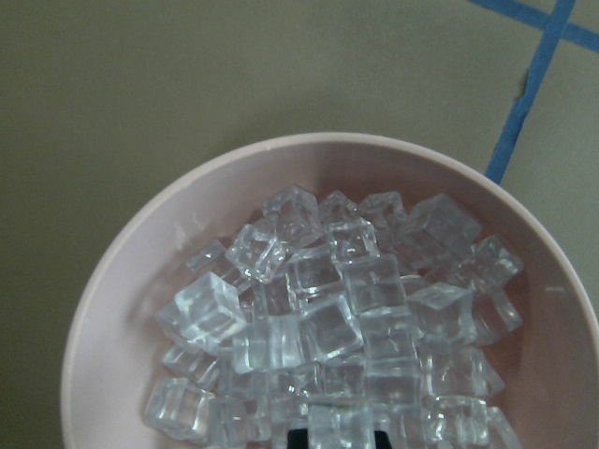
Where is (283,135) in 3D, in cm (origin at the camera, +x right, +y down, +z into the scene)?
(-1.0, -5.2, 25.5)

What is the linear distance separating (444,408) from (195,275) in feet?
0.429

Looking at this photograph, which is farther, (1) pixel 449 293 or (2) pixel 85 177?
(2) pixel 85 177

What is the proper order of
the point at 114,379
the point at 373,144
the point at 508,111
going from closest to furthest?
the point at 373,144 < the point at 114,379 < the point at 508,111

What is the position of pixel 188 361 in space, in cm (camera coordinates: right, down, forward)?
(-5.5, 6.8, 21.1)

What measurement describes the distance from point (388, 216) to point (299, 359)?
0.076 meters

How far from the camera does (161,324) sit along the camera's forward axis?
0.210m

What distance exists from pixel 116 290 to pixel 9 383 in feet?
0.505

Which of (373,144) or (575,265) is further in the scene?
(575,265)

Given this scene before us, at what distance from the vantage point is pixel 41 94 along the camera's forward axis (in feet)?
0.848

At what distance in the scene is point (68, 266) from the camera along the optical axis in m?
0.260

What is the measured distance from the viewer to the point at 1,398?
0.262 metres

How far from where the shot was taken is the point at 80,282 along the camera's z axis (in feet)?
0.852

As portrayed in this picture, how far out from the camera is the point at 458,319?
18.7 cm

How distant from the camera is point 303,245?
0.205 meters

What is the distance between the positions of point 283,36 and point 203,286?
155 millimetres

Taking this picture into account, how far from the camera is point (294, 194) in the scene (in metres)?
0.208

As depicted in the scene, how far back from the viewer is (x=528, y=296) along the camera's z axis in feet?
0.598

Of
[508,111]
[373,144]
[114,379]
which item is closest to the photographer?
[373,144]

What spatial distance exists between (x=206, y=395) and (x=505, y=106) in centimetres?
22.8

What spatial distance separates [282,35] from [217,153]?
7.9 cm

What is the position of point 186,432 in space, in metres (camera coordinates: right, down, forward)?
(-0.054, 0.100, 0.206)
